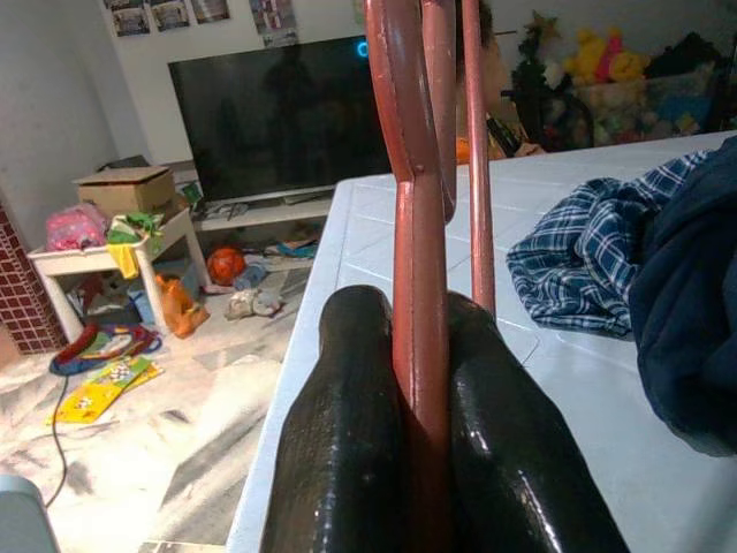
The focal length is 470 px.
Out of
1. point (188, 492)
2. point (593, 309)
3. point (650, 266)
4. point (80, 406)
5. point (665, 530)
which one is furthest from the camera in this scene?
point (80, 406)

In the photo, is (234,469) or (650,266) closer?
(650,266)

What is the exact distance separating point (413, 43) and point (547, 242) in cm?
31.6

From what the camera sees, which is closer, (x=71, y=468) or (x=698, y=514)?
(x=698, y=514)

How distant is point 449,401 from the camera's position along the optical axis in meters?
0.07

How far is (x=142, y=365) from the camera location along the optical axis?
1.67m

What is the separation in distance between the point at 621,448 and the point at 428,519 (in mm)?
189

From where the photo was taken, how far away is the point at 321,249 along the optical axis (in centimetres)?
52.1

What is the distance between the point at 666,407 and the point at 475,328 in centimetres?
16.7

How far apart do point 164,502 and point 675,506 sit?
3.994 feet

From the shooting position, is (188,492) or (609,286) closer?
(609,286)

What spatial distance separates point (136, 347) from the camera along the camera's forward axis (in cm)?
177.0

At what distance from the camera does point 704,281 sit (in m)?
0.22

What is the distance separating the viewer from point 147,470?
1.22 meters

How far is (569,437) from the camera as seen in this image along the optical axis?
6.0cm

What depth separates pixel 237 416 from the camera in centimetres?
134.6

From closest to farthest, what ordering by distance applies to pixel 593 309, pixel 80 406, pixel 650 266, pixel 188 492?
pixel 650 266 → pixel 593 309 → pixel 188 492 → pixel 80 406

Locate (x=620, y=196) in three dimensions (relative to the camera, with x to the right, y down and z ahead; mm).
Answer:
(176, -56, 331)

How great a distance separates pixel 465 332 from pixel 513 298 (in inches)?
11.58

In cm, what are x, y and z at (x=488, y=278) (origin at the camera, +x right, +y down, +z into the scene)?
(3.3, 0.1, 13.3)

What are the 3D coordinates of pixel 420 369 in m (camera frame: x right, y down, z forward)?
(0.007, 0.014, 0.067)

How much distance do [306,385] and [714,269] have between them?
0.23 metres

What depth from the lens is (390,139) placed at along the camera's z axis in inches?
3.22
